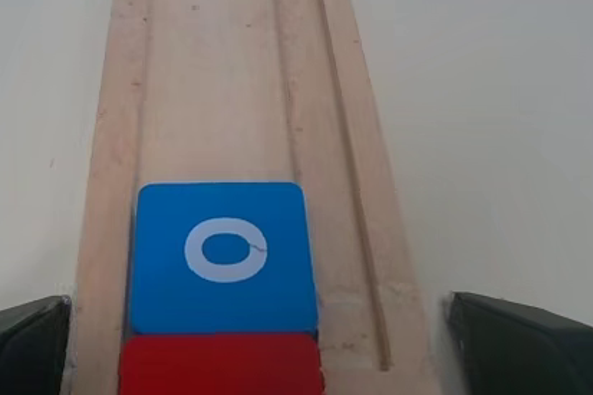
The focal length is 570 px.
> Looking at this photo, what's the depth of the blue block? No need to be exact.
roughly 98 millimetres
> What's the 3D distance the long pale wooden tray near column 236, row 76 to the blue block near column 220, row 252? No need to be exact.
roughly 58 millimetres
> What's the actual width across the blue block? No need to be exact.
roughly 31 millimetres
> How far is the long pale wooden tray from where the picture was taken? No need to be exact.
roughly 137 millimetres
